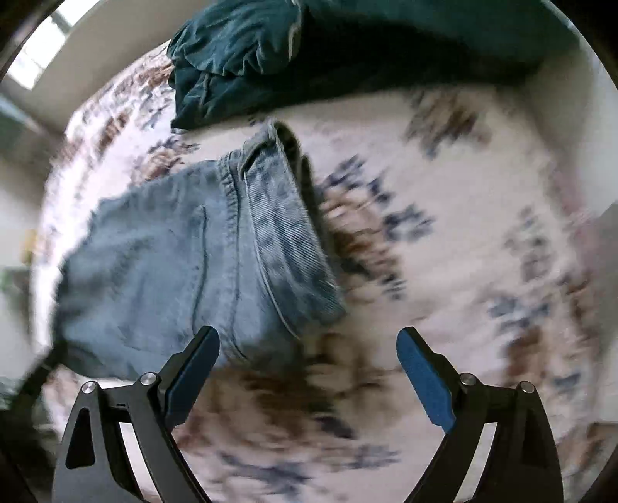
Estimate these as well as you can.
I want to know how far the spot at (454, 162) is from the camera.
(1) 8 inches (2) 4 inches
1
Where along the depth axis is the spot at (457, 156), counting from the camera?
(1) 1 inch (2) 8 inches (3) 2 inches (4) 4 inches
2
What's the distance from my viewpoint to the spot at (485, 154)?
(1) 5 inches (2) 8 inches
2
Distance of the spot at (485, 214) from the lens?
(1) 7 inches (2) 10 inches
1
Checking: how far is the spot at (494, 212) from my camera right now?
(1) 4 inches (2) 7 inches
2
